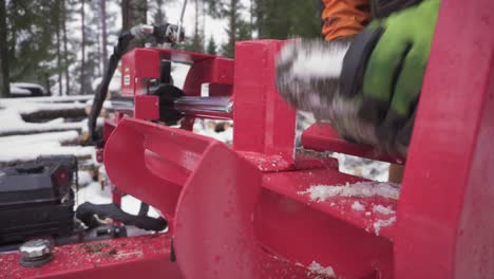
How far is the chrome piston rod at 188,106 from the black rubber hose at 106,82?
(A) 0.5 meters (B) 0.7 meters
A
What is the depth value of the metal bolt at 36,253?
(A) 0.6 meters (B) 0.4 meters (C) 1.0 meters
C
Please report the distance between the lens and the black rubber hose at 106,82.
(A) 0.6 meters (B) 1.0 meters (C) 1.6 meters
C
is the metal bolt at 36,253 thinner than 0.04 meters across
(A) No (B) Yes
A
